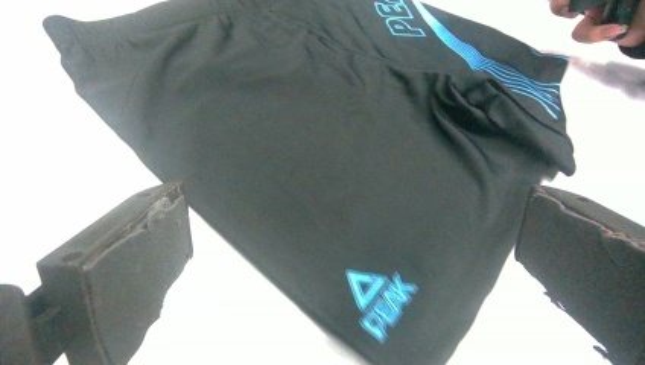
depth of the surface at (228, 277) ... 156 millimeters
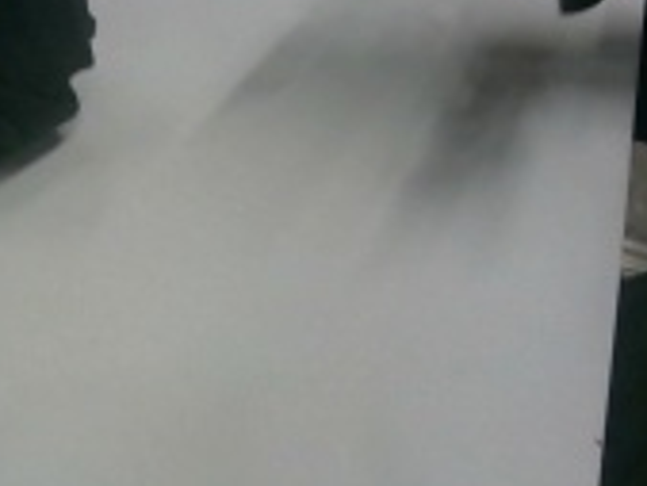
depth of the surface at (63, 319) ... 241 millimeters
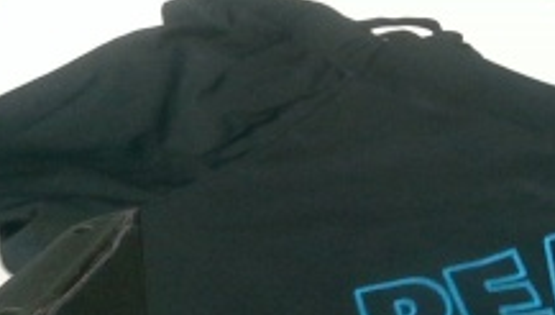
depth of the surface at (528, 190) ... 229 millimeters
